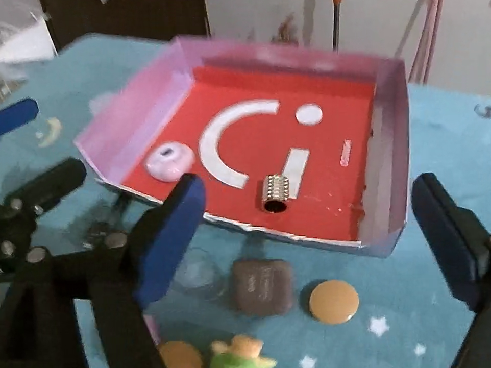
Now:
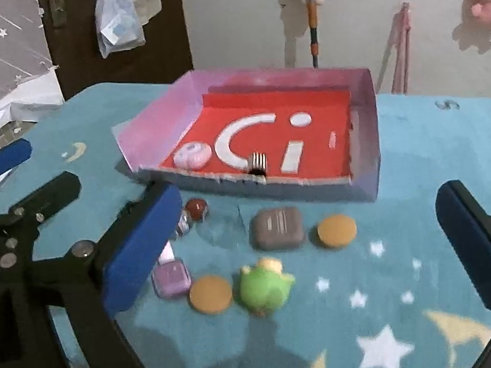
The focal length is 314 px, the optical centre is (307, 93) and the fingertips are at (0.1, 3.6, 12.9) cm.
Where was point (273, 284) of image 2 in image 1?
out of view
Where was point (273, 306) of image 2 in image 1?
out of view
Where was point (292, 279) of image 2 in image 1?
[271, 364]
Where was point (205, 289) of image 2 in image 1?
[175, 355]
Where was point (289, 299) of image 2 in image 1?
out of view
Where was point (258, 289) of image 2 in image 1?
out of view
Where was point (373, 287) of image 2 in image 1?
out of view
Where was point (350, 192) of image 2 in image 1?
[359, 250]
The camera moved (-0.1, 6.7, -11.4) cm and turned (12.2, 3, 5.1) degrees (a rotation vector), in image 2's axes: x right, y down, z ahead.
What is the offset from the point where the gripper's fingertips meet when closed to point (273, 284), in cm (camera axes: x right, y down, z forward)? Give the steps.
Same point in image 1: out of view, so can't triangulate
Depth ≈ 21.3 cm
Right of the camera ≈ -2.7 cm
Down from the camera ≈ 15.0 cm
From the fingertips = (right, down, depth) - fingertips = (-2.7, 15.0, 21.3) - (0.1, 3.6, 12.9) = (-2.8, 11.4, 8.4) cm
If I closed now, would that point be between the fingertips? no
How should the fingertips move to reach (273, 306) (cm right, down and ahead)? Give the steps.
Same point in image 1: out of view, so can't triangulate
Depth ≈ 20.6 cm
Right of the camera ≈ -2.7 cm
Down from the camera ≈ 16.9 cm
From the fingertips = (right, down, depth) - fingertips = (-2.7, 16.9, 20.6) - (0.1, 3.6, 12.9) = (-2.8, 13.3, 7.7) cm
If I closed now, would that point be between the fingertips? no
